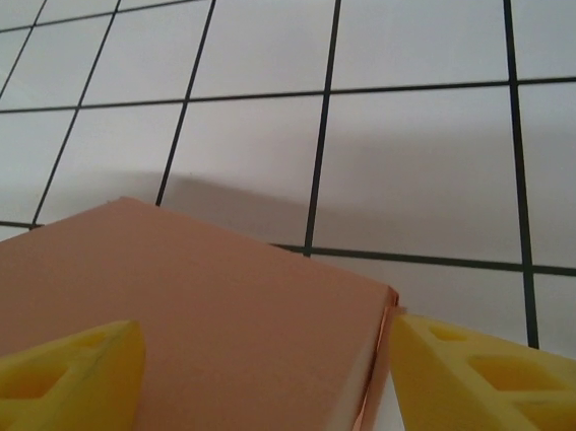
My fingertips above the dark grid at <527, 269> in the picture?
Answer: no
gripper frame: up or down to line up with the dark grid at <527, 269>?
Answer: down
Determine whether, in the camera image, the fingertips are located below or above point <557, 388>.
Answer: above
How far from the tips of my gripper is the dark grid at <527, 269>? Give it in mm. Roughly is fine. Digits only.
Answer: 144
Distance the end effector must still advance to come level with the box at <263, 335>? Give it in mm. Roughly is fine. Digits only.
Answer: 18
